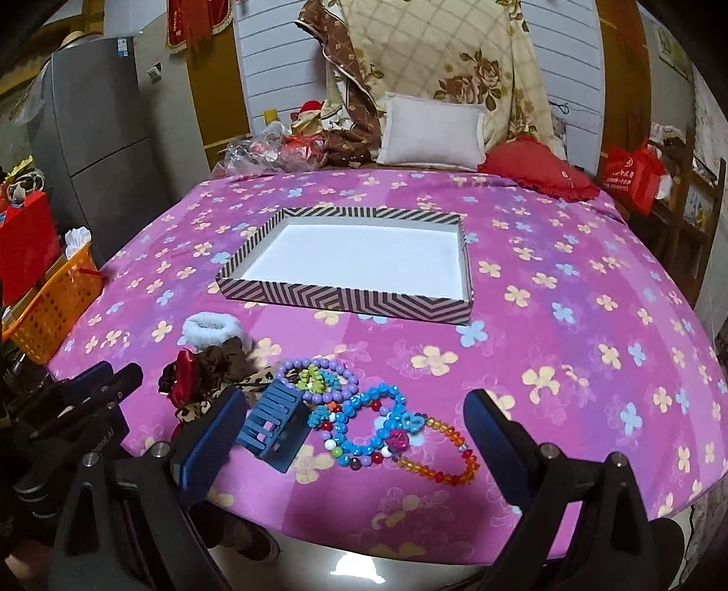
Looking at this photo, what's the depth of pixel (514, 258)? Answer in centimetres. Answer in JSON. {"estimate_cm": 40.7}
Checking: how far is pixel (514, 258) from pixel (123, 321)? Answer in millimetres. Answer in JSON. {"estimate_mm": 669}
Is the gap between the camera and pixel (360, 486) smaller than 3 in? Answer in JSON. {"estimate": false}
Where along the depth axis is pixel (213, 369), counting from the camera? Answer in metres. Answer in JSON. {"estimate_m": 0.232}
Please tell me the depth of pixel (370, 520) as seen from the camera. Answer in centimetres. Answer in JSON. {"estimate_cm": 15.9}
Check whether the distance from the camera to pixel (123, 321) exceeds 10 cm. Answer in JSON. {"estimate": true}
